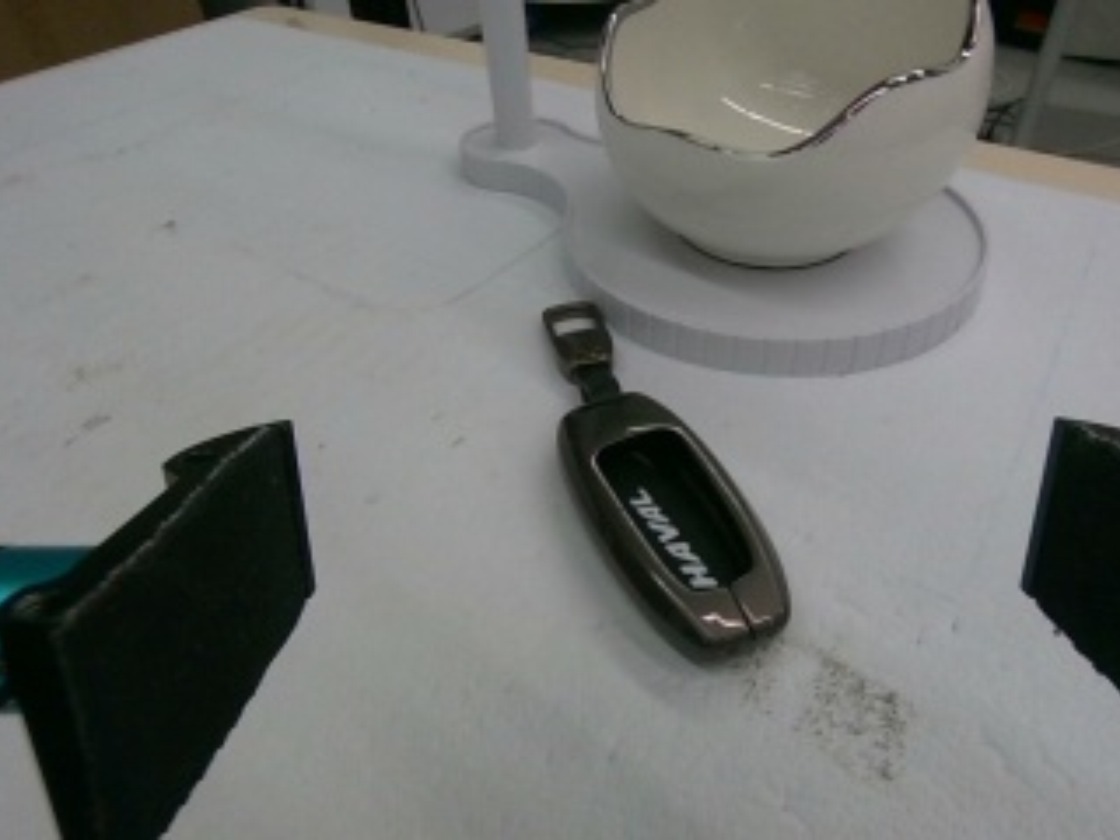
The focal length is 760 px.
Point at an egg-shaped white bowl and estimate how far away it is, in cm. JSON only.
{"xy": [789, 110], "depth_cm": 31.7}
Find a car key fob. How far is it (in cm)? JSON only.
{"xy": [670, 512], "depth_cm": 20.1}
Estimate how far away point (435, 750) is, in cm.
16.6
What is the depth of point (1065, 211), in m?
0.338
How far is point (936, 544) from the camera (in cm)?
20.6
